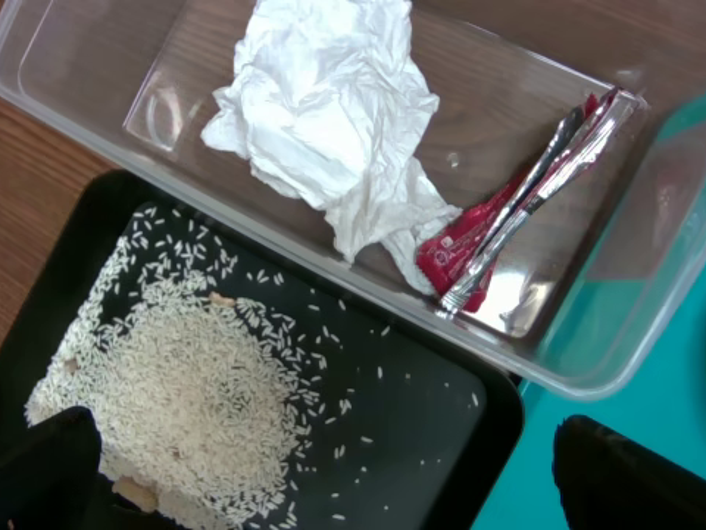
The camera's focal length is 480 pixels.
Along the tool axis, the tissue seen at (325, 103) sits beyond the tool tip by 211mm.
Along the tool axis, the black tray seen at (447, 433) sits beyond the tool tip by 136mm.
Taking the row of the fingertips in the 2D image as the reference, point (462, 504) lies below it.
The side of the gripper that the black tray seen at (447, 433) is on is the right.
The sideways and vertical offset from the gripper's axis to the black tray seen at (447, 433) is 69mm right and 137mm down.
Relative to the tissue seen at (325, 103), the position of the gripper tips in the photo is lower.
